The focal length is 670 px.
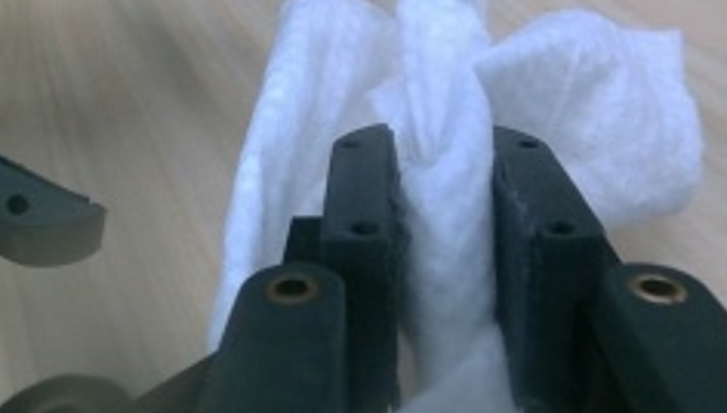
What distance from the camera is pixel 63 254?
0.103 m

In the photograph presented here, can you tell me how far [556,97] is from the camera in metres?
0.096

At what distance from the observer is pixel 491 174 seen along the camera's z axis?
85 mm

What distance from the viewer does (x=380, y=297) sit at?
2.84 inches

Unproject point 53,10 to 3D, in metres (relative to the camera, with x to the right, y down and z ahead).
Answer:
(-0.107, -0.068, 0.227)

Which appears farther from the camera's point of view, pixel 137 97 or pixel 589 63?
pixel 137 97

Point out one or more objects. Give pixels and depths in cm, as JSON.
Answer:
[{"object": "wipe", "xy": [448, 127], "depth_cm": 8.8}]

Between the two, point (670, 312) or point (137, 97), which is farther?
point (137, 97)

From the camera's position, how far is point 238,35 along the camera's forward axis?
19.6 centimetres

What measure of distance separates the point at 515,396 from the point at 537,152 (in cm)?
3.0

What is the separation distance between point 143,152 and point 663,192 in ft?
0.442

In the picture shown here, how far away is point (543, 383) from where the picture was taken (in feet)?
0.248

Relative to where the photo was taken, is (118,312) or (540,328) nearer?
(540,328)

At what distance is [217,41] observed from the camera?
0.198 m

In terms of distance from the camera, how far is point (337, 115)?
10.0 centimetres

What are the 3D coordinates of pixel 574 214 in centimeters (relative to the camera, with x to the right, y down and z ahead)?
(2.3, 0.1, 7.3)

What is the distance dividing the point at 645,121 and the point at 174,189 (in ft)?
0.390

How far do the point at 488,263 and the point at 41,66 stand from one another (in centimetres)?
18.3
